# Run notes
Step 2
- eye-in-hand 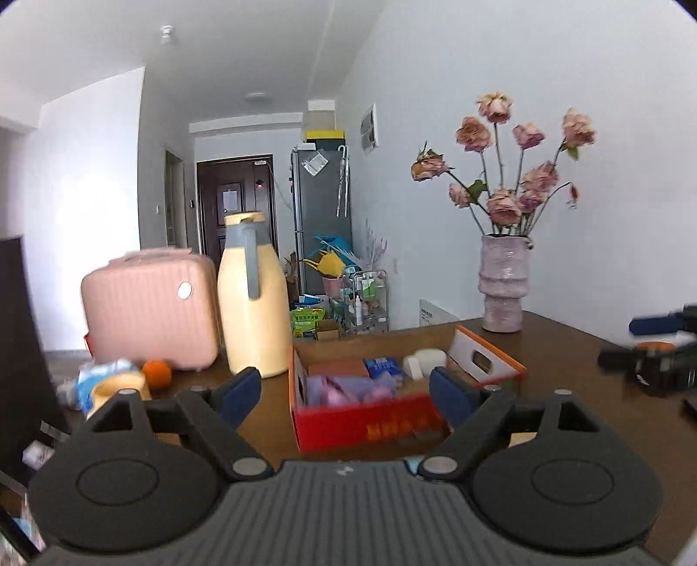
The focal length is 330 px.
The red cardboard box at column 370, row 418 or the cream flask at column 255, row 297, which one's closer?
red cardboard box
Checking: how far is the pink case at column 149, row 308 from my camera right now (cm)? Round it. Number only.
56
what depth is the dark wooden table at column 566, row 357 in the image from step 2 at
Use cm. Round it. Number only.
56
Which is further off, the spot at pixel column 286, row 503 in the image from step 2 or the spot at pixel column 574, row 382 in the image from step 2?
spot at pixel column 574, row 382 in the image from step 2
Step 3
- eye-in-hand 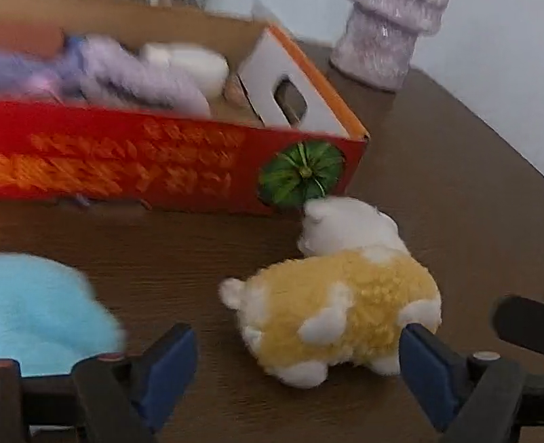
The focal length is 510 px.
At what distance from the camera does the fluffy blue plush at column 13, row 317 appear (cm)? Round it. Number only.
17
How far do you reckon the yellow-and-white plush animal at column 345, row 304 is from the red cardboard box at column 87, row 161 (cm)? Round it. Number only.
16
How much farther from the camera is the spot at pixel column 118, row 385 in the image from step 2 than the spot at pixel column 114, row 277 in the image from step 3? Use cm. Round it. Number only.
14
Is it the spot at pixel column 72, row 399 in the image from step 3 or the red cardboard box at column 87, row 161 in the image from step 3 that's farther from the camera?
red cardboard box at column 87, row 161 in the image from step 3
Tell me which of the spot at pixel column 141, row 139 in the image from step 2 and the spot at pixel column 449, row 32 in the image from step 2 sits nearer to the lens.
spot at pixel column 449, row 32 in the image from step 2
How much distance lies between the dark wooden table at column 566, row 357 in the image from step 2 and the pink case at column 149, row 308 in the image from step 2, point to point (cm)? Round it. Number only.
86
